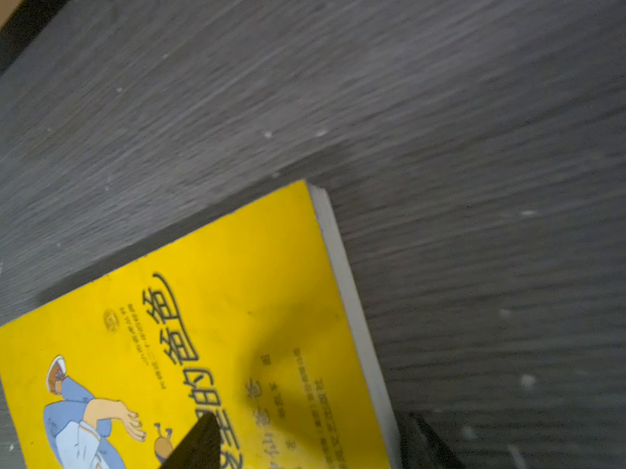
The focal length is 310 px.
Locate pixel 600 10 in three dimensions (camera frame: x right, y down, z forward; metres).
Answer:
(0.066, -0.048, 0.075)

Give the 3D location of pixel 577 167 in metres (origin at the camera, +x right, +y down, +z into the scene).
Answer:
(0.064, -0.015, 0.076)

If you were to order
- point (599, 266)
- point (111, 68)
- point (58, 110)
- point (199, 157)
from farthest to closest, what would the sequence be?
1. point (58, 110)
2. point (111, 68)
3. point (199, 157)
4. point (599, 266)

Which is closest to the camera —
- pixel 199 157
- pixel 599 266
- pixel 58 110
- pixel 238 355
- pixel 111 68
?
pixel 599 266

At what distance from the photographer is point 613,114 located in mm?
73

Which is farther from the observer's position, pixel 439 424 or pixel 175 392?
pixel 175 392

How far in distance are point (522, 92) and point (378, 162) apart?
39mm

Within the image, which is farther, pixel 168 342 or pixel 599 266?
pixel 168 342

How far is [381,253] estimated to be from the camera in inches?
3.82

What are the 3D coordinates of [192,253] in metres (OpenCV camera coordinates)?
(-0.042, 0.007, 0.107)

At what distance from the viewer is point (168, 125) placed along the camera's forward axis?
0.138 metres

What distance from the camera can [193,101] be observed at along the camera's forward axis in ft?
0.431

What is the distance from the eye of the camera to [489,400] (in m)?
0.084

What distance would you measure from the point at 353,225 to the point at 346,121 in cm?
3.1

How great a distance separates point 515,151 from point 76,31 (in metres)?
0.213

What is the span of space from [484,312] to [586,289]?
2.3 cm

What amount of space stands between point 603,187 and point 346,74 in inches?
2.91

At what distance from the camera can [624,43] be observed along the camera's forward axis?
0.239 feet

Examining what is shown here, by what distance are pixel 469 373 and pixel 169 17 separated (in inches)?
6.71

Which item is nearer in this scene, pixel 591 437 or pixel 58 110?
pixel 591 437

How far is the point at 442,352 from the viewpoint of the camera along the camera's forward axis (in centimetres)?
8.9

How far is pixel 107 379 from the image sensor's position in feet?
0.432

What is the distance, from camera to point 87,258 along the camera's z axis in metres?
0.168
